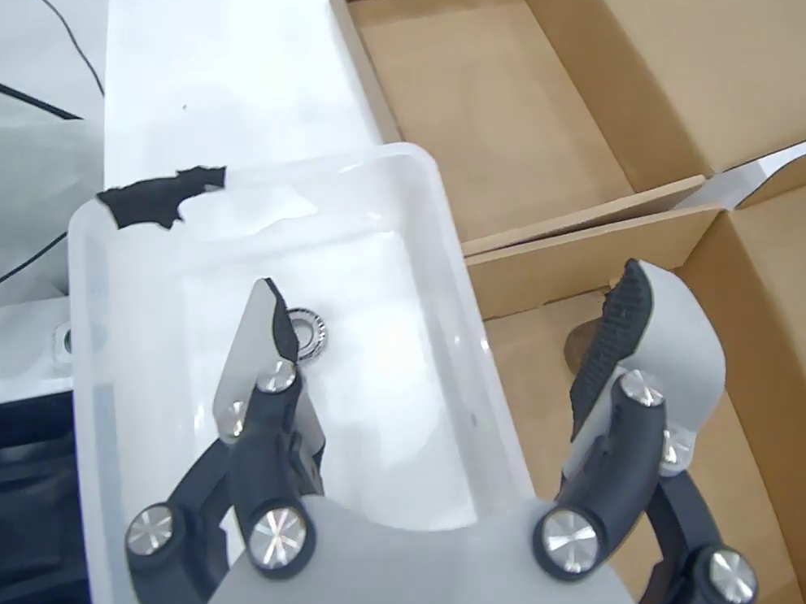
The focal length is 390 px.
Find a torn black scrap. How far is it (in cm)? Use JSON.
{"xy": [159, 196], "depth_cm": 20.3}
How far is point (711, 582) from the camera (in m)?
0.06
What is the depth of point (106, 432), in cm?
17.3
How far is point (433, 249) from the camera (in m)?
0.24
